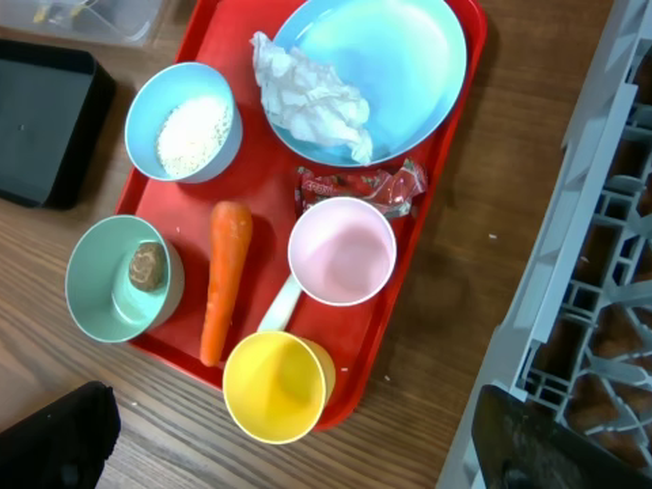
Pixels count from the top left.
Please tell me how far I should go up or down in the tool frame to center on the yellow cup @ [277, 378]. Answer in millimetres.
In gripper coordinates, the vertical correction needed to align with the yellow cup @ [277, 378] is 188mm down.

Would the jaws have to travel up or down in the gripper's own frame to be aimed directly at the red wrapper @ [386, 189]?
In the end effector's frame, the vertical direction toward the red wrapper @ [386, 189] is down.

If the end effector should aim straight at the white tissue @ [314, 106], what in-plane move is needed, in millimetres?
The horizontal and vertical correction to target the white tissue @ [314, 106] is 19mm to the right and 19mm up.

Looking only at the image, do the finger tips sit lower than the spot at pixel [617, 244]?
Yes.

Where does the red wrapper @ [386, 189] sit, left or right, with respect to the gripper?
To bring the tool in line with the red wrapper @ [386, 189], nudge it right.

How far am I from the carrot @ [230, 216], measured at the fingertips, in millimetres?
From the fingertips, the distance to the carrot @ [230, 216] comes to 304mm.

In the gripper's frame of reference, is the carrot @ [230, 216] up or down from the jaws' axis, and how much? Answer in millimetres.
For the arm to point straight at the carrot @ [230, 216], its up/down shift in the end effector's frame is 68mm down.

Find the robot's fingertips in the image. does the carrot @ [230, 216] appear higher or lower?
The carrot @ [230, 216] is higher in the image.

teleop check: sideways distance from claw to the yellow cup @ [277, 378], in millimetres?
In the left-right direction, the yellow cup @ [277, 378] is displaced from the claw by 12mm to the left.

